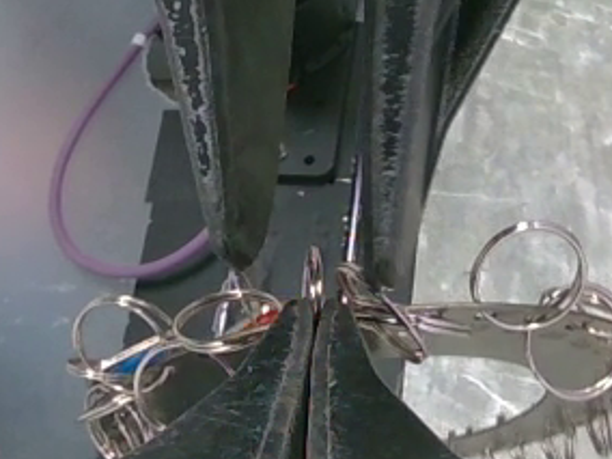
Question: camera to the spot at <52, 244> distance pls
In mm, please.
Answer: around 514 mm

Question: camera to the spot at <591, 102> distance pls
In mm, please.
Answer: around 483 mm

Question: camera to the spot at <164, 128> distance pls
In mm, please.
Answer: around 533 mm

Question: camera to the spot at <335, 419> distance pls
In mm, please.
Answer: around 92 mm

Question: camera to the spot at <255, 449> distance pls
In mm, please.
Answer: around 84 mm

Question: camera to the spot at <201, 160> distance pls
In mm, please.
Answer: around 126 mm

